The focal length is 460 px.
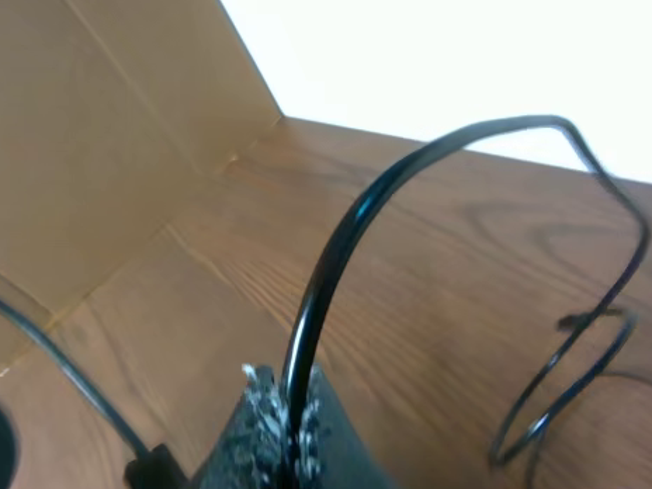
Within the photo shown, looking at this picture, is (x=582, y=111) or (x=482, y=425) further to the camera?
(x=582, y=111)

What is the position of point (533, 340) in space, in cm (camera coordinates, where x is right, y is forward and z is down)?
(18.6, 43.6, 8.7)

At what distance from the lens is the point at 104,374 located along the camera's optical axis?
633mm

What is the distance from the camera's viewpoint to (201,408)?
0.53 metres

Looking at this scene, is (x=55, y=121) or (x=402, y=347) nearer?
(x=402, y=347)

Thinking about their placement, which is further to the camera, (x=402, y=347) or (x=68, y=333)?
(x=68, y=333)

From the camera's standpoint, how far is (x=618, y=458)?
35.5cm

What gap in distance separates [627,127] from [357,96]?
1.212 ft

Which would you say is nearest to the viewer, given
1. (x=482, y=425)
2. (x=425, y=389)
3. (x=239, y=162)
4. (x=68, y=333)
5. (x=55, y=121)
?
(x=482, y=425)

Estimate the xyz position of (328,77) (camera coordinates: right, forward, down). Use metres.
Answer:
(0.002, 0.737, -0.268)

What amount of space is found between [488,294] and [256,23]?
588mm

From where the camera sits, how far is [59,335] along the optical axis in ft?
2.44

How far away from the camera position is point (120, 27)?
2.269ft

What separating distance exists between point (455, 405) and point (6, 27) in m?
0.75

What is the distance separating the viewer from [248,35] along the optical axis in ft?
2.66

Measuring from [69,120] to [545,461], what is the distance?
75.7 cm

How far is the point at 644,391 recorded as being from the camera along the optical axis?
0.38 meters

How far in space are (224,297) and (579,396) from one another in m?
0.43

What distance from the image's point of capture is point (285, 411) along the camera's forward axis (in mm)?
75

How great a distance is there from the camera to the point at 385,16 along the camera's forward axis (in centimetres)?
56.7

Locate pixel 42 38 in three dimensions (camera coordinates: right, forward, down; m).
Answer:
(-0.419, 0.628, -0.306)

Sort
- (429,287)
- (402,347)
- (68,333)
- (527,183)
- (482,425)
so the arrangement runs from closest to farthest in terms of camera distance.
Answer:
(482,425)
(402,347)
(429,287)
(527,183)
(68,333)

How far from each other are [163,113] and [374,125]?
0.37 metres
